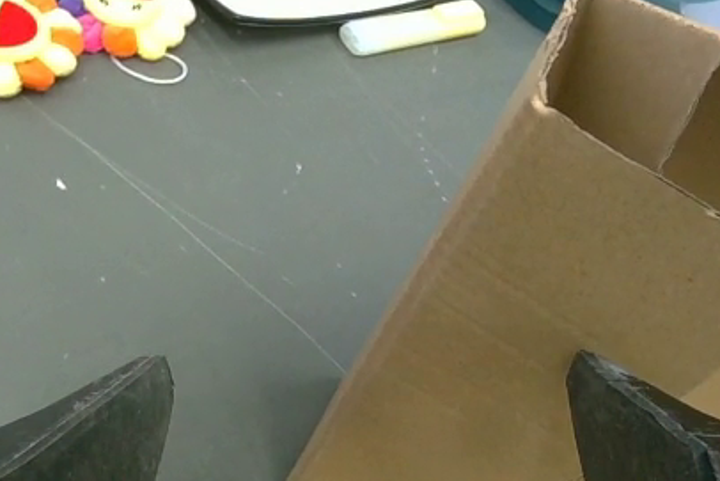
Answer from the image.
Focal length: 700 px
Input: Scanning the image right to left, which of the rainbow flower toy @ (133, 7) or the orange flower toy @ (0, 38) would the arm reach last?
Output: the orange flower toy
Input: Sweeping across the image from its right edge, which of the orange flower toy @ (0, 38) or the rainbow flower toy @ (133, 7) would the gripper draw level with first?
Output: the rainbow flower toy
